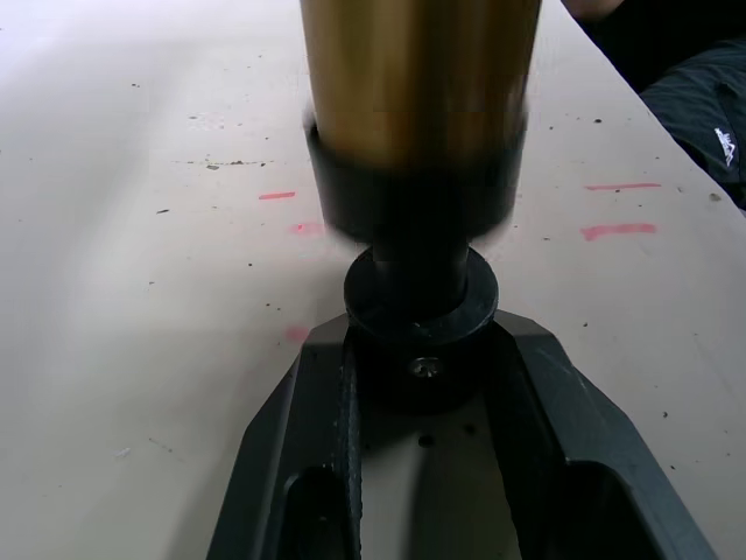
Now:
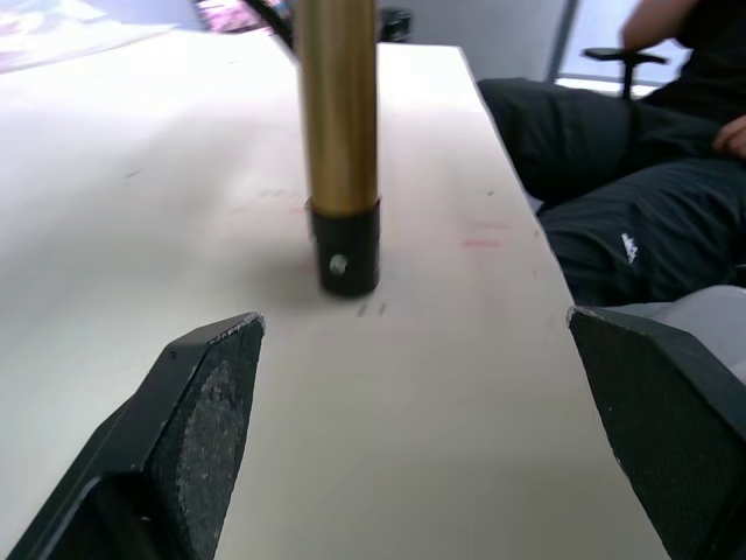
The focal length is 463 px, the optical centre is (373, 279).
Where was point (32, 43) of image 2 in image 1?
out of view
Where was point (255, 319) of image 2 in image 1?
on the gripper
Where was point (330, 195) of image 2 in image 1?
moved
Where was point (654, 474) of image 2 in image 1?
on the gripper
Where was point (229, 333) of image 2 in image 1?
on the gripper
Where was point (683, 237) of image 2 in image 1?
out of view
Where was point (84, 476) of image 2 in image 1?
on the gripper
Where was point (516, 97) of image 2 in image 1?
out of view
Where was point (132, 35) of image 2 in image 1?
out of view
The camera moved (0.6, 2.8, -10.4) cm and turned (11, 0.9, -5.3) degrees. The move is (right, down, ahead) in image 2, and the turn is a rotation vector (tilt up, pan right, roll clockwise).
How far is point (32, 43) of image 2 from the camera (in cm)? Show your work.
Match in image 1: out of view, so can't triangulate
Estimated depth ≈ 45.3 cm
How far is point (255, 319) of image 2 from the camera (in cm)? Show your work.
Match in image 1: it moves with the camera, so can't triangulate
Estimated depth ≈ 9.9 cm
